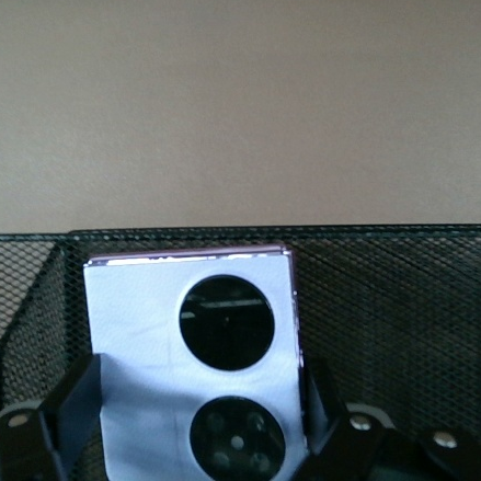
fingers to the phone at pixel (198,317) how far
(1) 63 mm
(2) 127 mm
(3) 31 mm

(3)

